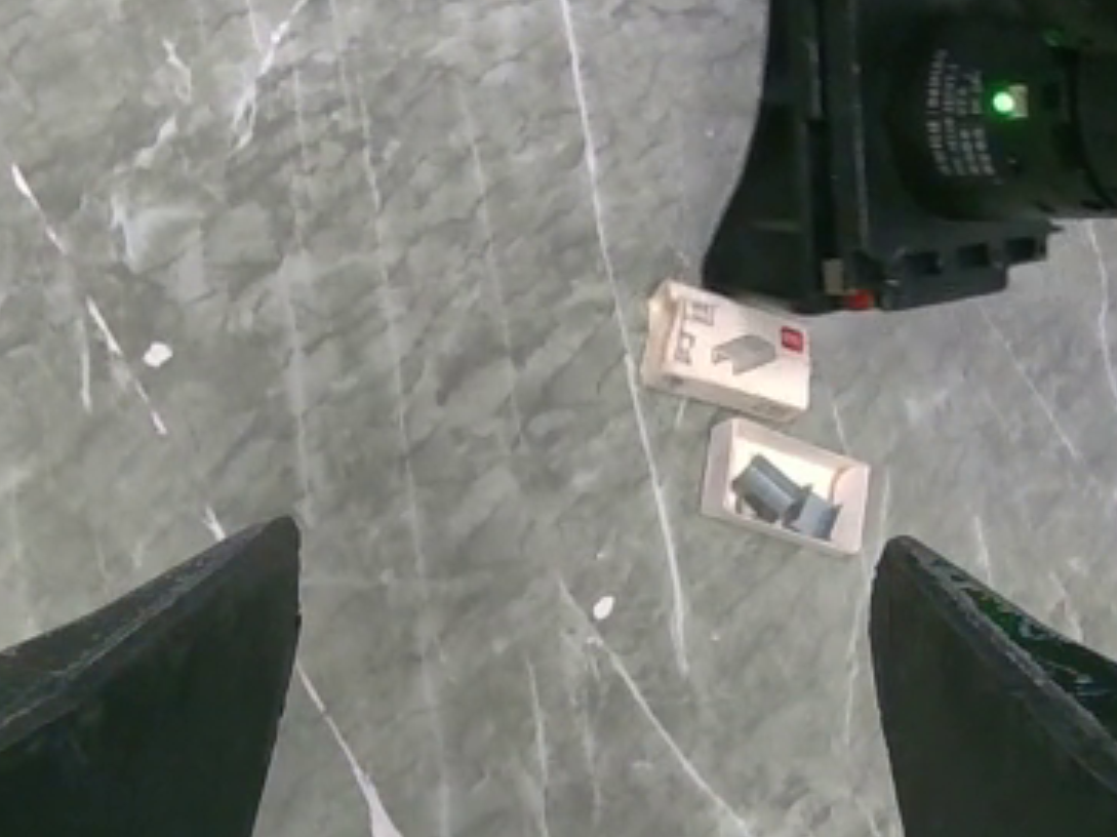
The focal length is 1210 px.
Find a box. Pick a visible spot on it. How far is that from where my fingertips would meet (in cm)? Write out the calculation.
Where the fingertips would meet: at (581, 557), depth ≈ 14.9 cm
Box: at (718, 352), depth ≈ 38.7 cm
Ahead = object depth - fingertip depth = 38.7 - 14.9 = 23.8 cm
Right of the fingertips ≈ 3.4 cm
Down from the fingertips ≈ -3.7 cm
Total distance = √(ahead² + right² + down²) = √(23.8² + 3.4² + (-3.7)²) = 24.3 cm
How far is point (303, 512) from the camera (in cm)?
32.3
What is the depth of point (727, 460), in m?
0.39
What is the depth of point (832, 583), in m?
0.39
